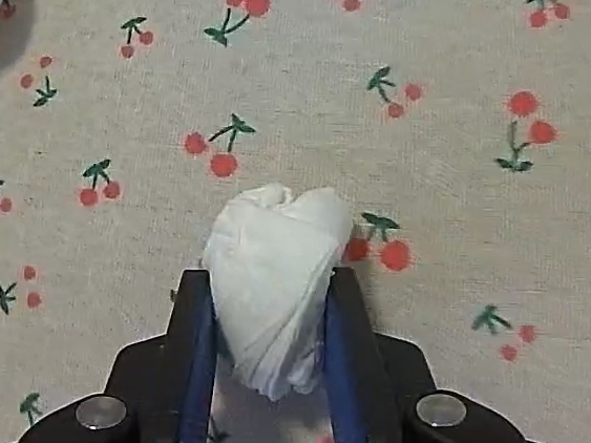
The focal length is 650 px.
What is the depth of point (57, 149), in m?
0.157
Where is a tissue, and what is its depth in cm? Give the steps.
Location: (278, 278)
Opposite edges: (208, 274), (327, 300)
Size in pixels = √((327 − 208)² + (300 − 274)²) = 122 px
True size ≈ 2.1 cm
Depth = focal length × true size / size in pixels = 650 × 2.1 / 122 = 11.2 cm
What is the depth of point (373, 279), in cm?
13.1
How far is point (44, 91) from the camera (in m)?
0.164
